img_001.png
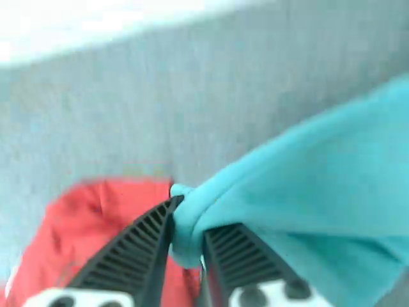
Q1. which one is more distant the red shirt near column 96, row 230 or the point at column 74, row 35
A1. the point at column 74, row 35

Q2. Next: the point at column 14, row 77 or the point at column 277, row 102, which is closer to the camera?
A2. the point at column 277, row 102

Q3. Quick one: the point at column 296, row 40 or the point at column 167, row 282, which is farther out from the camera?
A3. the point at column 296, row 40

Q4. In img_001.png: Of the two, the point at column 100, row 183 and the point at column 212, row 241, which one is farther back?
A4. the point at column 100, row 183

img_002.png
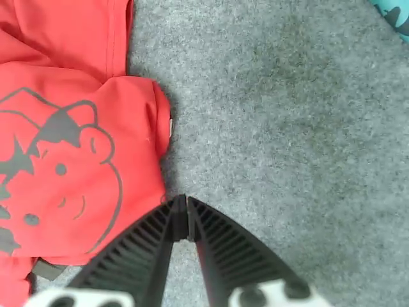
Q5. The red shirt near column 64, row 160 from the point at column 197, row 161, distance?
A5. 102 mm

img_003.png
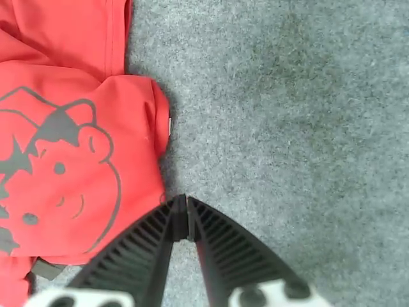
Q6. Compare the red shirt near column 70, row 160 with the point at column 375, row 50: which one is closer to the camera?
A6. the red shirt near column 70, row 160

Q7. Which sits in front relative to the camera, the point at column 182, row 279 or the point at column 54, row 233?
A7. the point at column 54, row 233

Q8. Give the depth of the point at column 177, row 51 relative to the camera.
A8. 235 mm

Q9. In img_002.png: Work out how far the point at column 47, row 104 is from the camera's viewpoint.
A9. 199 mm

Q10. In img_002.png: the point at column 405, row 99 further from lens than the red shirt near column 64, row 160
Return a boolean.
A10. true

